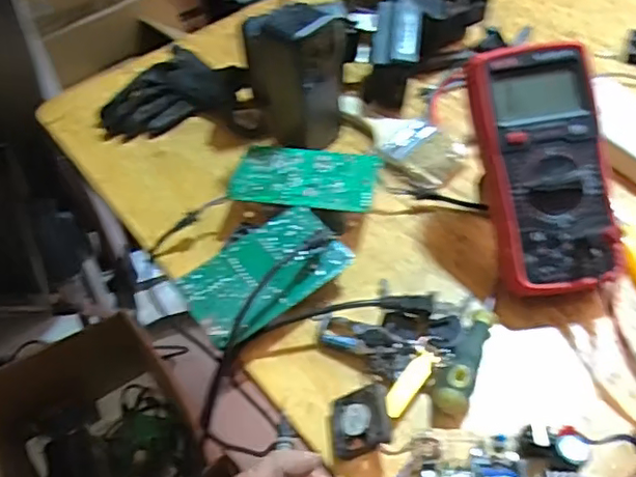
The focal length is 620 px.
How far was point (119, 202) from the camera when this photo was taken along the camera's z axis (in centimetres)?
57.3

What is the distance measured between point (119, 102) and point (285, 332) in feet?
1.128

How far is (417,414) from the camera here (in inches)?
16.40

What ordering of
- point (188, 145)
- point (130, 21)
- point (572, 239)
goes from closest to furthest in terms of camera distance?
point (572, 239)
point (188, 145)
point (130, 21)

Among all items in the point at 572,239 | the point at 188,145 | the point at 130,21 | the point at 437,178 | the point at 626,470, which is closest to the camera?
the point at 626,470

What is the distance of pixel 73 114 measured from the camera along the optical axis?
67.3cm

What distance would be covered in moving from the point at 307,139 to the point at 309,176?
6.6 centimetres

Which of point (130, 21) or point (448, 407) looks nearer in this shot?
point (448, 407)

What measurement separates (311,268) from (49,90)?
466 millimetres

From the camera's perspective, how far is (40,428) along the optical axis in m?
0.914

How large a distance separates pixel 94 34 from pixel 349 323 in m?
0.943

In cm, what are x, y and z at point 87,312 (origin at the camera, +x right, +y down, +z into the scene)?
(-35.5, 11.4, 95.5)

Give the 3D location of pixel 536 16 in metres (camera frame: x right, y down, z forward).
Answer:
(0.255, -0.260, 0.723)

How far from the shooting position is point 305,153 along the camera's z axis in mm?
548

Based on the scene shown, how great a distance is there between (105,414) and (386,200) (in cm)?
68.9

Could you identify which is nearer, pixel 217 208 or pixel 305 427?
pixel 305 427

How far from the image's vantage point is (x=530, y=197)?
44.4 cm

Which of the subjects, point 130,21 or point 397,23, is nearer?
point 397,23

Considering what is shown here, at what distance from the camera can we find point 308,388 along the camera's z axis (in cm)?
44.0

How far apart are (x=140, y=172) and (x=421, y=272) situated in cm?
28.9

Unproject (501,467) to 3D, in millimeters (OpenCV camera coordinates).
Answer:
(109, 136, 368)

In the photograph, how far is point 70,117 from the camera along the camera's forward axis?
2.203 ft

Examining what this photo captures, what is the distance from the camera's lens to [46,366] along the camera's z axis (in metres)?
0.930
